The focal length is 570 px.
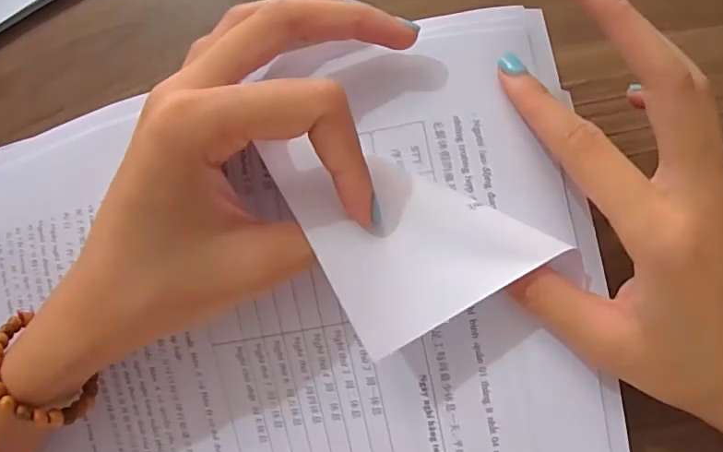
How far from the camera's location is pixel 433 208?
0.177 meters

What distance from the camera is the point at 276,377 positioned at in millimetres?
197

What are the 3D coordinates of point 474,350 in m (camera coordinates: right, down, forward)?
(0.038, 0.042, 0.187)

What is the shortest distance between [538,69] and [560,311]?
86mm

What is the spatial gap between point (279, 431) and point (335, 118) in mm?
115

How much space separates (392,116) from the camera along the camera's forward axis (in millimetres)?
193

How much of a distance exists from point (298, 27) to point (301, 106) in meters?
0.036

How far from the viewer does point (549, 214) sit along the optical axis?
7.40 inches

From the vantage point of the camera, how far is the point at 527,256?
0.171m

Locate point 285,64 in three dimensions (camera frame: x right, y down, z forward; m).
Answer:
(-0.029, -0.060, 0.204)

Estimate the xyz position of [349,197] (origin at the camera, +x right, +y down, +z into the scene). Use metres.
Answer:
(-0.004, -0.008, 0.167)

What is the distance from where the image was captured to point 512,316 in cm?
18.6

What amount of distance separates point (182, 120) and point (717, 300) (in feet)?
0.533

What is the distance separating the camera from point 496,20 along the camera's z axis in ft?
0.637

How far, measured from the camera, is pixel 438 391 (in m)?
0.188

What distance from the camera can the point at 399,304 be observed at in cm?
16.7
